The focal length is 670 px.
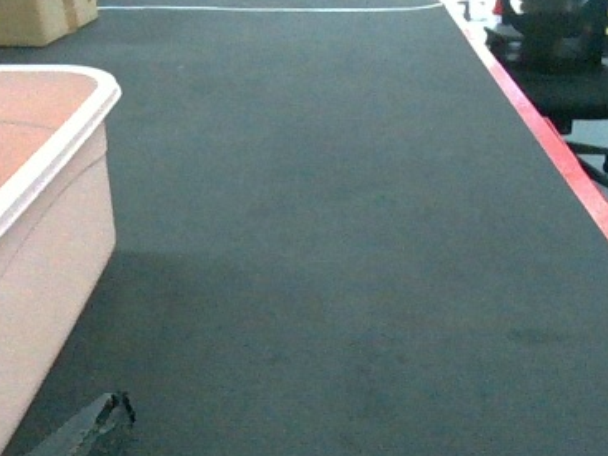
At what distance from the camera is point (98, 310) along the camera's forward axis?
491 millimetres

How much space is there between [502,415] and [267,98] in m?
0.65

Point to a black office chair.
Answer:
(572, 33)

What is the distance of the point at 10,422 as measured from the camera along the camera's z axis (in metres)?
0.36

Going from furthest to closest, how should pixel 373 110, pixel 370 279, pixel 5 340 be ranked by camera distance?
1. pixel 373 110
2. pixel 370 279
3. pixel 5 340

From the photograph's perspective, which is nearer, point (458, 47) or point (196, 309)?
point (196, 309)

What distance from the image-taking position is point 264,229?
604 mm

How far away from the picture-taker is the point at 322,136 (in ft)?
2.68

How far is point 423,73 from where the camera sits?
104.4cm

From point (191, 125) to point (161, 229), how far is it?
0.28 m

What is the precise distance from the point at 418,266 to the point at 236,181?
24.2 cm

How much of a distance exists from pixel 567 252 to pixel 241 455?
340 mm

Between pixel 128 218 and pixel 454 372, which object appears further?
pixel 128 218

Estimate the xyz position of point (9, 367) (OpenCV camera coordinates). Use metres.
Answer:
(-0.156, 0.074, 0.354)

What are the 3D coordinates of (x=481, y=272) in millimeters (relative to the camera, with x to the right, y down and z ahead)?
(144, 37, 533)

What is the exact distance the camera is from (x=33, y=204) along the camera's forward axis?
36.5cm

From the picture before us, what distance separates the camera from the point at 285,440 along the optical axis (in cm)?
37.7

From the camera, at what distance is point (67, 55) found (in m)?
1.16
